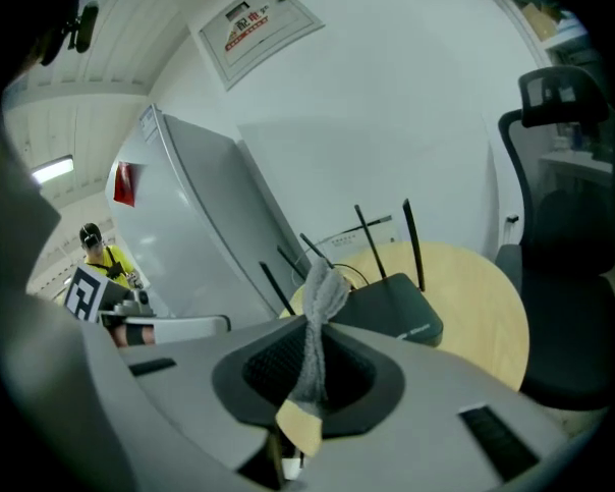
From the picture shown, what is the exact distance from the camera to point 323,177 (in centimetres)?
54.9

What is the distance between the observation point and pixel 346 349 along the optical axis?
0.240 feet

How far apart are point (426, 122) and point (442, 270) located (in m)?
0.498

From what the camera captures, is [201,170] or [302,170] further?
[302,170]

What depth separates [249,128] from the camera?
0.524 m

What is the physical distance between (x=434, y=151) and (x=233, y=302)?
0.876 metres

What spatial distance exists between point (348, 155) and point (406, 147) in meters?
0.211

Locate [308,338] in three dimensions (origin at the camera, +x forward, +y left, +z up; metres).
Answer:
(0.098, 0.000, -0.064)

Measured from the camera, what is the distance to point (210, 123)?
0.689 metres

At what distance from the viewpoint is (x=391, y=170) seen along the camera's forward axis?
0.469 meters

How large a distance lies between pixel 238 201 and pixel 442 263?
2.438 feet

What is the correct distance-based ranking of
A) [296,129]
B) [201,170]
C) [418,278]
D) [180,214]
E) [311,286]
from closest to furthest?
[311,286]
[418,278]
[180,214]
[201,170]
[296,129]

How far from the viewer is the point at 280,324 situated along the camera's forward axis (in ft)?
0.307

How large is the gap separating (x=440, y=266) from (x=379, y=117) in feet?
1.674

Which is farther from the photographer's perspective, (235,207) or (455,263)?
(235,207)

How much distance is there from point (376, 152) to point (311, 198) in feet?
0.980

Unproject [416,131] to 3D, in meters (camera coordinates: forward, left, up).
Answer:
(0.382, -0.376, 0.393)

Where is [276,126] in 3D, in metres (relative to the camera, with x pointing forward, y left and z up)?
(0.499, 0.125, 0.460)

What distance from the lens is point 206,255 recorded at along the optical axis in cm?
41.6

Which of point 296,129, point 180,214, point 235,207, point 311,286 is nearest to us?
point 311,286

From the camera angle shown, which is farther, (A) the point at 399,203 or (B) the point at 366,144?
(A) the point at 399,203

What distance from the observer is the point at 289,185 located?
596mm

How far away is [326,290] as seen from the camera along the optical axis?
0.356 feet
